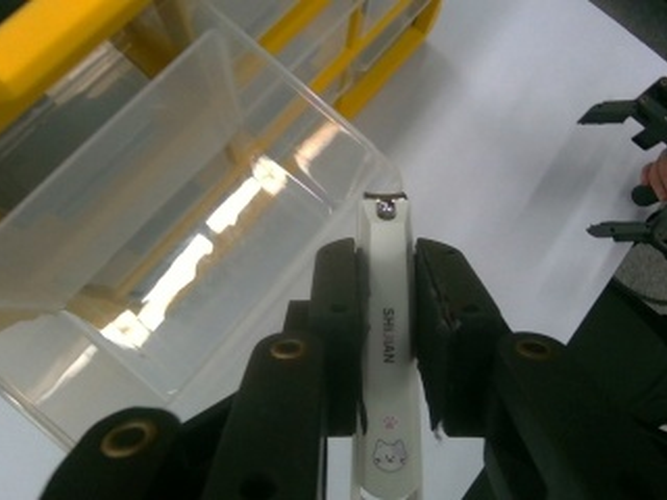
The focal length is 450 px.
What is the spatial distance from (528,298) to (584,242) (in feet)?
0.28

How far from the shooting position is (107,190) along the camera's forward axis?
16.1 cm

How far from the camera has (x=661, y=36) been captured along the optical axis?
4.389ft

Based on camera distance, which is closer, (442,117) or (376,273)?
(376,273)

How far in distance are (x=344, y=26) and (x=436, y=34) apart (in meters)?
0.22

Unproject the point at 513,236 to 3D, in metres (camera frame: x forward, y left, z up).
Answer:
(0.449, -0.181, 0.014)

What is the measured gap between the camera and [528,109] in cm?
46.9

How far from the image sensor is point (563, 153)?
0.47 m

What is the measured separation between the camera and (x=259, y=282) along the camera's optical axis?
419 millimetres

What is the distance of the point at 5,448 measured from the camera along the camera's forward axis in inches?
14.96

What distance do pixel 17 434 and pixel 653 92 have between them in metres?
0.60

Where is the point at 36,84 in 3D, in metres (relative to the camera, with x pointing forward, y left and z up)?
(0.122, 0.079, 0.044)

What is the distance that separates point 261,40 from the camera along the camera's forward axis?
223 mm

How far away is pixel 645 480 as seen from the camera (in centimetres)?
4.6

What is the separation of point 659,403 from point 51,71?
65.8 centimetres

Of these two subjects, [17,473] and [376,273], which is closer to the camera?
[376,273]

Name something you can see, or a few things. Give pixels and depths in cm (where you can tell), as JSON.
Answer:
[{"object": "clear plastic drawer", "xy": [159, 209]}, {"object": "white nail clipper", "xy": [386, 344], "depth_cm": 9.0}]

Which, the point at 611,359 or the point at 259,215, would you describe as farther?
the point at 611,359
